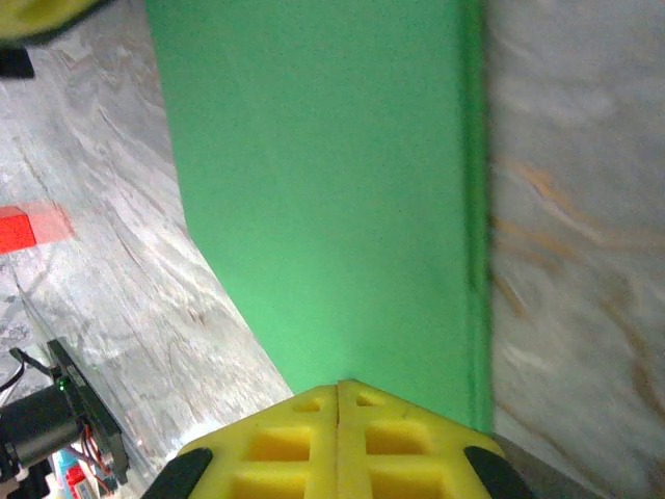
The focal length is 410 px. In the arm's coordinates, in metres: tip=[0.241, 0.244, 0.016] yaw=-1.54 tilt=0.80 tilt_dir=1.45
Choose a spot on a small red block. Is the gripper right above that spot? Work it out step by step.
Small red block: pixel (26, 228)
Going straight down, the gripper lands at: (348, 396)
Error right in the picture ≈ -0.379 m
Error up in the picture ≈ -0.027 m (measured in the arm's xy plane; from this camera angle, the point appears above the landing spot)
Picture right, in the arm's axes = (cos(yaw), sin(yaw)) = (cos(-1.54), sin(-1.54)) = (0.031, -1.000)
Picture up, in the arm's axes = (-sin(yaw), cos(yaw)) = (1.000, 0.031)
Move = error right × picture right + error up × picture up = -0.379 × (0.031, -1.000) + (-0.027) × (1.000, 0.031) = (-0.039, 0.378) m
Goal = tip + move = (0.241, 0.244) + (-0.039, 0.378) = (0.202, 0.622) m
Length of the move = √((-0.039)² + 0.378²) = 0.380 m
Lined up (within 0.02 m)? 0.380 ≥ 0.02, so no
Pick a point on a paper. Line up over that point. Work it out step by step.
Paper: pixel (323, 187)
Going straight down, the gripper lands at: (348, 396)
Error right in the picture ≈ -0.004 m
Error up in the picture ≈ 0.049 m
Picture right, in the arm's axes = (cos(yaw), sin(yaw)) = (cos(-1.54), sin(-1.54)) = (0.031, -1.000)
Picture up, in the arm's axes = (-sin(yaw), cos(yaw)) = (1.000, 0.031)
Move = error right × picture right + error up × picture up = -0.004 × (0.031, -1.000) + 0.049 × (1.000, 0.031) = (0.049, 0.006) m
Goal = tip + move = (0.241, 0.244) + (0.049, 0.006) = (0.290, 0.250) m
Length of the move = √(0.049² + 0.006²) = 0.049 m
Lined up to begin with (within 0.02 m)? 0.049 ≥ 0.02, so no
